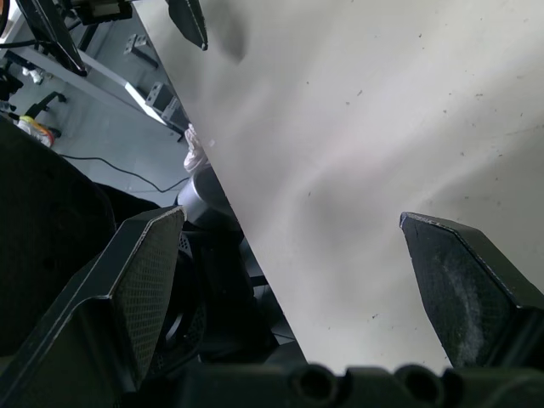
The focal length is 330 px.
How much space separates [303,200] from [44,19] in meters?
0.17

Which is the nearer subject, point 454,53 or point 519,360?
point 519,360

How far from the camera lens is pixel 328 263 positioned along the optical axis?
0.494 ft

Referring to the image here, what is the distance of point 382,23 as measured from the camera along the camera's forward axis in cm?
16.3

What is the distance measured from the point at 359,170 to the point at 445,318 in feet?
0.28

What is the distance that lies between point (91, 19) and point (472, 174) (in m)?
0.27

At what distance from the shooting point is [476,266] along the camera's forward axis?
68mm

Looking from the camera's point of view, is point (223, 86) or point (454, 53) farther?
point (223, 86)

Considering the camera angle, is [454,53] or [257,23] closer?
[454,53]

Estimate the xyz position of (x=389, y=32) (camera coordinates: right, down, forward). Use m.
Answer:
(0.058, -0.082, 0.159)

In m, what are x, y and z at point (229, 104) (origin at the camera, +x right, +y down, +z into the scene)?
(-0.027, -0.065, 0.222)

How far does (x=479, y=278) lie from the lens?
0.07 meters

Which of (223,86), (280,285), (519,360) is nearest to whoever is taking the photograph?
(519,360)

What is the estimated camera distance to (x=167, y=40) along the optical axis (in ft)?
0.97

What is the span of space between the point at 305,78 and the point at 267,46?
1.81 inches

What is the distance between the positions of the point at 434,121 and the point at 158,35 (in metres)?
0.28

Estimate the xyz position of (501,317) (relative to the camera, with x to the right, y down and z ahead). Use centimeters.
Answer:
(4.4, 2.2, 6.2)

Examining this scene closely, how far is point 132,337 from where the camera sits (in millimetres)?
65

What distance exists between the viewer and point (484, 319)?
66 millimetres

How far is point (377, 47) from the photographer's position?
161 millimetres

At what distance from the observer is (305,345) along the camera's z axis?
14.9 cm

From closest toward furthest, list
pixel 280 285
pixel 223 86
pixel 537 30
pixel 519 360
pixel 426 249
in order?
pixel 519 360 → pixel 426 249 → pixel 537 30 → pixel 280 285 → pixel 223 86
